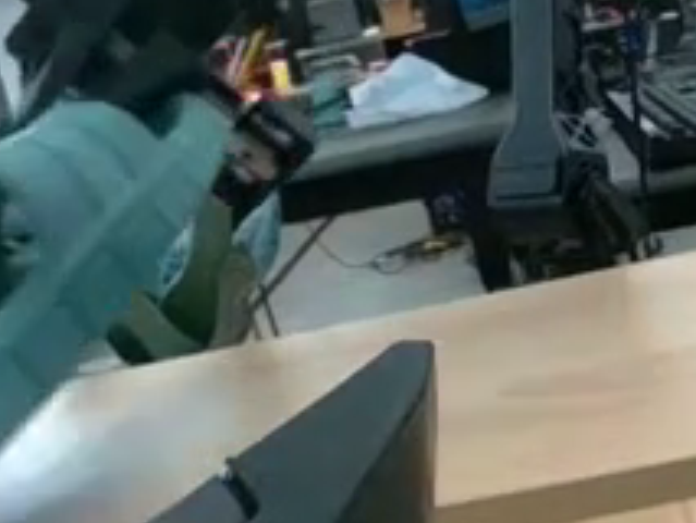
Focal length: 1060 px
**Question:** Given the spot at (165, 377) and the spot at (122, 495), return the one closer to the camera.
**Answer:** spot at (122, 495)

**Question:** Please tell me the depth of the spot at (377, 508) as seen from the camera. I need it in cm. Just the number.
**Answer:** 7.8

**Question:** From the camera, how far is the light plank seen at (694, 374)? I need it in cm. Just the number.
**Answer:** 37.5

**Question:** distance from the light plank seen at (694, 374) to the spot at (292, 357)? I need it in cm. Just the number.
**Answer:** 21.4

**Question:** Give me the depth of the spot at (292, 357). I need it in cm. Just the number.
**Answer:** 52.6

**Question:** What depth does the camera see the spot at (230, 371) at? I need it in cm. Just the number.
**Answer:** 52.6

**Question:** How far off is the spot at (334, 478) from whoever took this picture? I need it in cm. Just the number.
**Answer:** 7.6

